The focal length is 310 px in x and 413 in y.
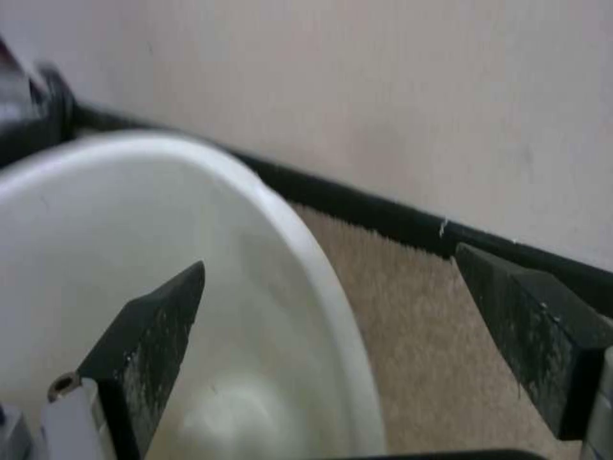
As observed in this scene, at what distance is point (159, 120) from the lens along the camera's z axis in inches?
21.37

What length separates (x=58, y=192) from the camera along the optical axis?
0.592 ft

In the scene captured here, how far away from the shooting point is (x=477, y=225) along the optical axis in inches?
16.80

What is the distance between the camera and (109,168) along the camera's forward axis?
7.16 inches

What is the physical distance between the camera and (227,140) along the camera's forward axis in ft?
1.688

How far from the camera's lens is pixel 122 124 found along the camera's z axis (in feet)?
1.882

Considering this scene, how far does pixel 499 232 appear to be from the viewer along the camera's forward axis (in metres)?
0.418
